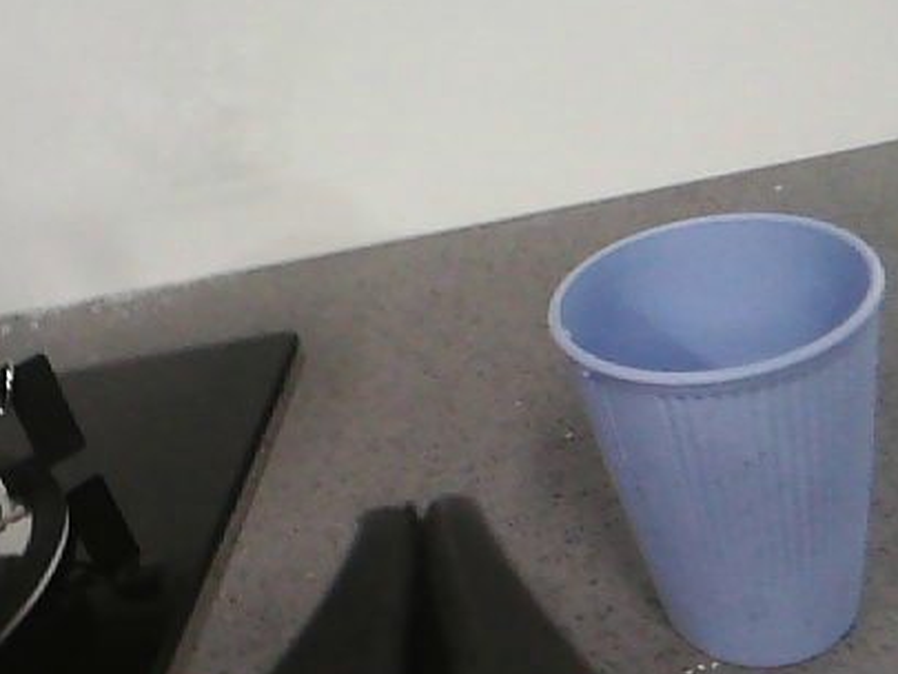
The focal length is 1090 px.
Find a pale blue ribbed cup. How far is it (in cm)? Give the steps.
Pixel: (717, 338)
Endpoints: (697, 646), (720, 216)
Apparent size = sqrt((720 - 697)^2 + (646 - 216)^2) = 431 px
Actual size ≈ 12.0 cm
Distance from the camera = focal length * actual size / apparent size = 1090 * 12.0 / 431 = 30.3 cm
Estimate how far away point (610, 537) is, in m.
0.362
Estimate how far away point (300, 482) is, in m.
0.435
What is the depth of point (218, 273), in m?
0.641
